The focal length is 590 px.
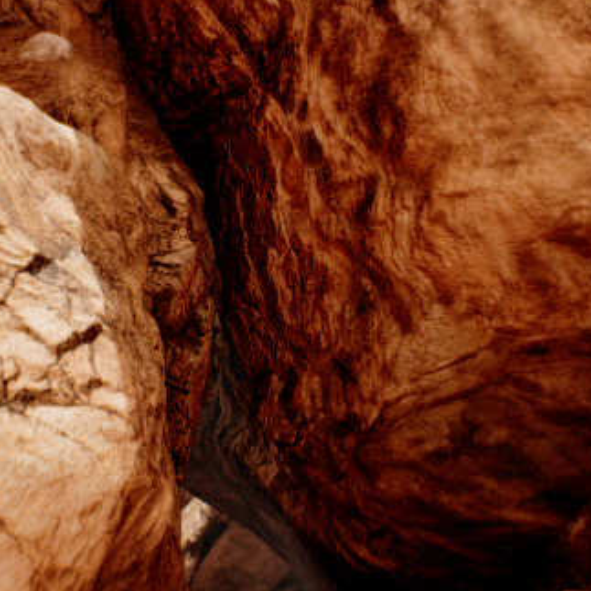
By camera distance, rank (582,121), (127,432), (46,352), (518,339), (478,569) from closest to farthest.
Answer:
1. (46,352)
2. (127,432)
3. (582,121)
4. (518,339)
5. (478,569)

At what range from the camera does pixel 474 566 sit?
1544 centimetres

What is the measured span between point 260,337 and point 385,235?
18.9 feet

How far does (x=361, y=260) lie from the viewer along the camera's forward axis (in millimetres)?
13935

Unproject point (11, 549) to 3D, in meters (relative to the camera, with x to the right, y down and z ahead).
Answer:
(-2.47, 2.19, 5.04)

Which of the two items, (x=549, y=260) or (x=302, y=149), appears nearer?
(x=549, y=260)

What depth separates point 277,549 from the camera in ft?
73.8

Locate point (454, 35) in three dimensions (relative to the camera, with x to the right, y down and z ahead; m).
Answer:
(3.02, -5.02, 11.21)

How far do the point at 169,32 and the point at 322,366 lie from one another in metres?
11.0

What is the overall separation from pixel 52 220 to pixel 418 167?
24.5 feet

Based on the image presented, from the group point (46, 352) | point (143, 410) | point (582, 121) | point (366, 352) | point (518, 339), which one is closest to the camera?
point (46, 352)

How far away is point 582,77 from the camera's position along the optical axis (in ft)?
36.7

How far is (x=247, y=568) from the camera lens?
98.3ft

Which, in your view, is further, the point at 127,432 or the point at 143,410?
the point at 143,410

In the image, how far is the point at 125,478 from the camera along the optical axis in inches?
249

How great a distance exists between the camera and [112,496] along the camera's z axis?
6100 mm

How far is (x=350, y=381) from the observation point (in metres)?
14.5

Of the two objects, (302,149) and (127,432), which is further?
(302,149)

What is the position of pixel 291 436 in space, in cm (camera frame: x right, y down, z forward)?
(-18, 394, 1699)

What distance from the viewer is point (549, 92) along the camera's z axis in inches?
446

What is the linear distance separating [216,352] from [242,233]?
502 cm

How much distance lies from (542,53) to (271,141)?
662 cm

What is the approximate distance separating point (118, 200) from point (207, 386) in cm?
839
